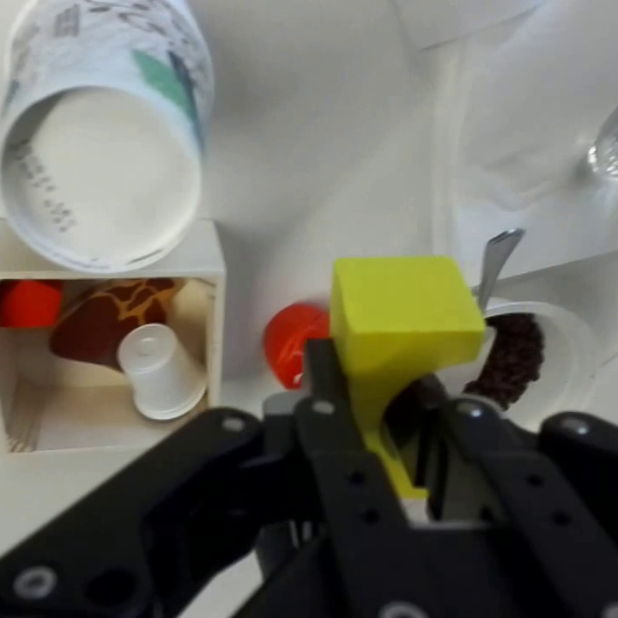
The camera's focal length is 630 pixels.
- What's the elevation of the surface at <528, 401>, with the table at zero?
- It's 27 mm up.
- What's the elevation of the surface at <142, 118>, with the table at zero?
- Its height is 162 mm.
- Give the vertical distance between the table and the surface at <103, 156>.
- Its height is 161 mm.
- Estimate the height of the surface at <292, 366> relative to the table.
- It's 45 mm up.
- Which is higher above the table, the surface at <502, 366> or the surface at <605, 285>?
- The surface at <502, 366> is higher.
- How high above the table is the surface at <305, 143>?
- It's 0 mm up.
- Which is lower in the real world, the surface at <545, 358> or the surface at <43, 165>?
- The surface at <545, 358> is lower.
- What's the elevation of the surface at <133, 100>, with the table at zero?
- It's 162 mm up.
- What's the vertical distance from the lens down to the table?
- It's 344 mm up.
